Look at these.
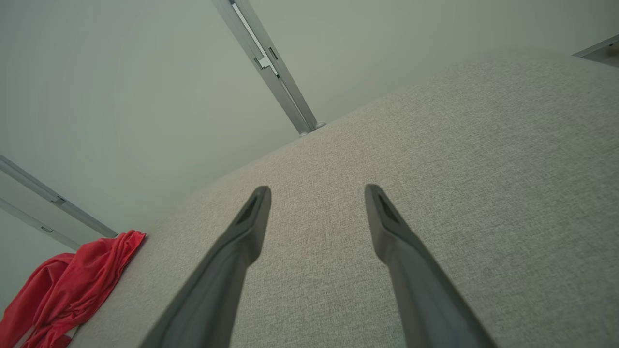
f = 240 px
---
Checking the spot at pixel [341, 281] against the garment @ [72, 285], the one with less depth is the spot at pixel [341, 281].
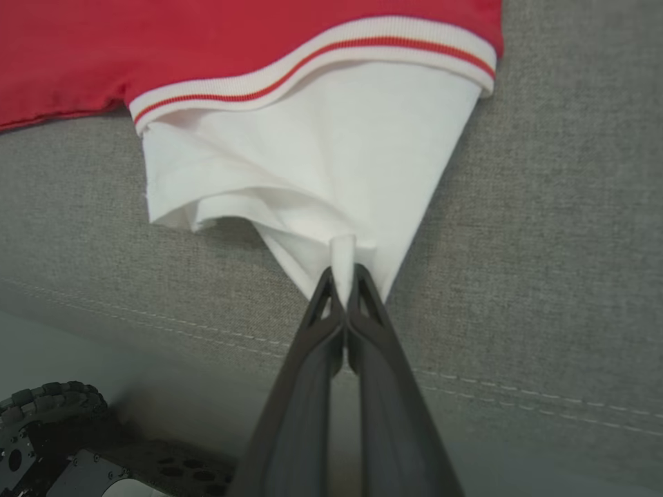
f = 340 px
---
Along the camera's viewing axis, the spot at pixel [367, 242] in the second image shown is 119 millimetres out.
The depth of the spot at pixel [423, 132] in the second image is 115 millimetres.
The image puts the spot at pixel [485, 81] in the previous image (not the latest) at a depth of 305 millimetres.
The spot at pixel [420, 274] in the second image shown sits 126 millimetres from the camera.
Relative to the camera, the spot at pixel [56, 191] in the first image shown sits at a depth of 839 millimetres.
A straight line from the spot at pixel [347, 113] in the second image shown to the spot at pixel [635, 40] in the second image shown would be 97 millimetres long.
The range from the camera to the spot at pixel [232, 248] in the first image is 75 millimetres.
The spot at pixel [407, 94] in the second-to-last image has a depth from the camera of 381 millimetres.
